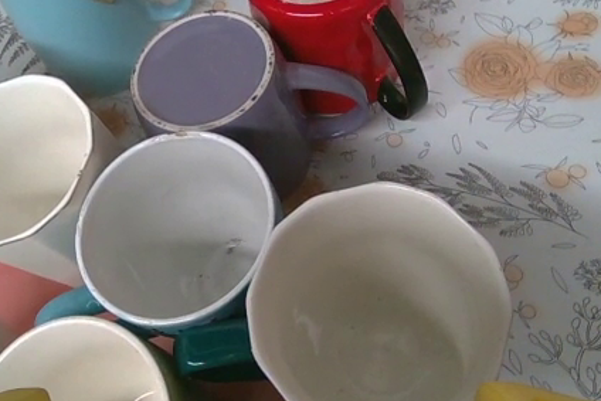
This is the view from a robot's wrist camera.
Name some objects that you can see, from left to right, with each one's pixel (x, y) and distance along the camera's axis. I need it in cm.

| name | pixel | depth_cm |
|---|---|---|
| teal mug | [173, 234] | 26.9 |
| purple mug | [223, 72] | 26.7 |

